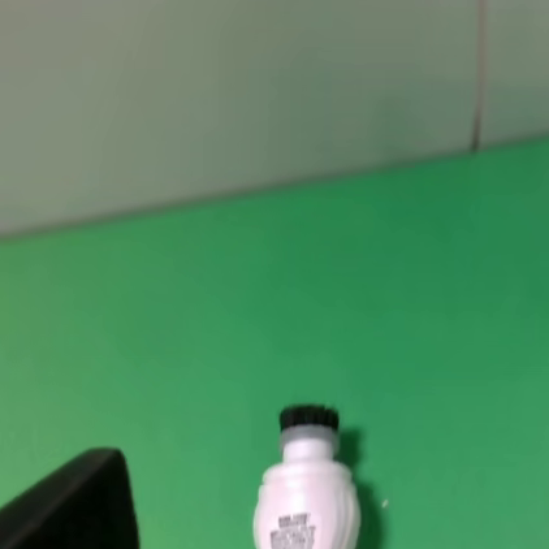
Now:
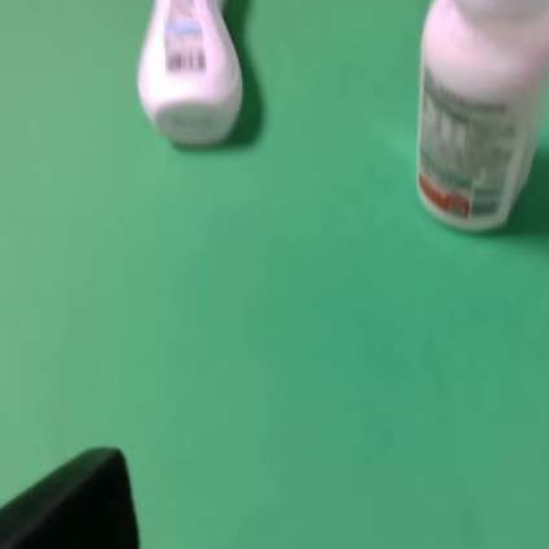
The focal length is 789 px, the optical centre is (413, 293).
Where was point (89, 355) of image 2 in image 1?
out of view
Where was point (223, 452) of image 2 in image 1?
out of view
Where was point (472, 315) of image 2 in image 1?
out of view
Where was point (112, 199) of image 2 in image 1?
out of view
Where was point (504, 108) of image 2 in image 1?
out of view
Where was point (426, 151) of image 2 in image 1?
out of view
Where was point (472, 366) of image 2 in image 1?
out of view
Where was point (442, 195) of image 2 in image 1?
out of view
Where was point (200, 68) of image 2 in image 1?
out of view
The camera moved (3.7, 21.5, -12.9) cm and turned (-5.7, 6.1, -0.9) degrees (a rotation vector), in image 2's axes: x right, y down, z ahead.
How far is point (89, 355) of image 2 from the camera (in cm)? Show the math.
In image 1: out of view, so can't triangulate
Estimated depth ≈ 33.9 cm
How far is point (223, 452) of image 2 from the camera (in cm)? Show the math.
In image 1: out of view, so can't triangulate
Estimated depth ≈ 31.5 cm
